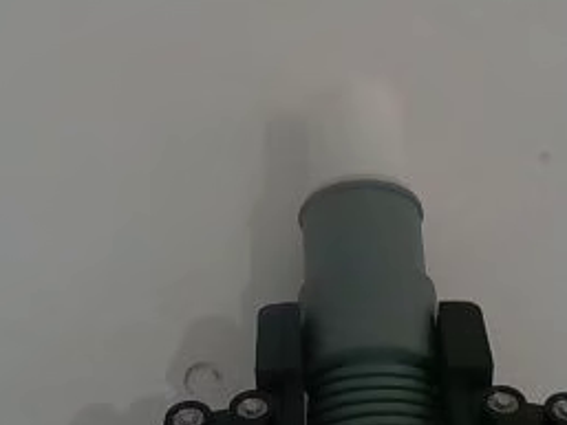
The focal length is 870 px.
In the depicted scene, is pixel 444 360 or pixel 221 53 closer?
pixel 444 360

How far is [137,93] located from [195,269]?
0.051 meters

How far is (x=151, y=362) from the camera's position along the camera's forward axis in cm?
19.3

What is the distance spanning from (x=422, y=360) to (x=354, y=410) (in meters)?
0.017

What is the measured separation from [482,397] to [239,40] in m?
0.123

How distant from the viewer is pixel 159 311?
0.199 m

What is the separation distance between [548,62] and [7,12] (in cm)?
14.8

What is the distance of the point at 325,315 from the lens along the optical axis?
167 mm

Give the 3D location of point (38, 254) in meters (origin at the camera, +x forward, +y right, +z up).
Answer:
(0.204, -0.056, -0.010)

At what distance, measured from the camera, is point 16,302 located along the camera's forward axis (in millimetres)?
198

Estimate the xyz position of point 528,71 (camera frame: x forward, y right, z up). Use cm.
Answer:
(23.6, 6.8, 3.9)

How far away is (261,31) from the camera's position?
0.237 m

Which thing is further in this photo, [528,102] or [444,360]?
[528,102]

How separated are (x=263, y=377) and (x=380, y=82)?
0.103 meters

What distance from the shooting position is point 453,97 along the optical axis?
23.1 cm

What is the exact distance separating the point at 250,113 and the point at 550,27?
0.299 feet

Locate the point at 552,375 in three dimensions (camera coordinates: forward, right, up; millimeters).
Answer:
(194, 61, -37)

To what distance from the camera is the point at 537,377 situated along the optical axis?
0.636 feet

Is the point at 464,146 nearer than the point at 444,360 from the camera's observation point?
No

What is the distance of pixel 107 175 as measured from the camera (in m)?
0.214

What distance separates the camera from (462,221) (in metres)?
0.212
